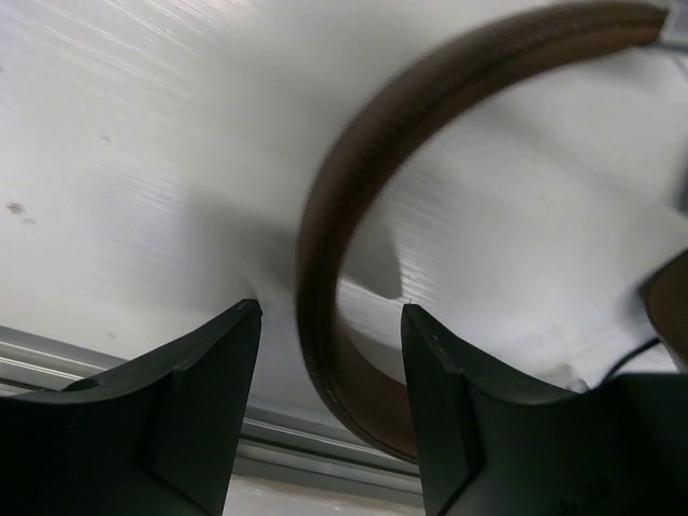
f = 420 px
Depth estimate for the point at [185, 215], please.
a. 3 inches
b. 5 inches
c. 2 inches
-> b. 5 inches
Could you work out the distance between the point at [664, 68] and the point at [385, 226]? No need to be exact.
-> 4 inches
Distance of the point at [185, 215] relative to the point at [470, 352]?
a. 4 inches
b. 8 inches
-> a. 4 inches
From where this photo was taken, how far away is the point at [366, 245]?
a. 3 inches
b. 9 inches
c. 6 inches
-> c. 6 inches
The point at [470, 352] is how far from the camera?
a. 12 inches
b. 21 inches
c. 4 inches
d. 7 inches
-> c. 4 inches
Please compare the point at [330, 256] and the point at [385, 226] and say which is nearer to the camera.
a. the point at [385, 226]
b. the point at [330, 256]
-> b. the point at [330, 256]
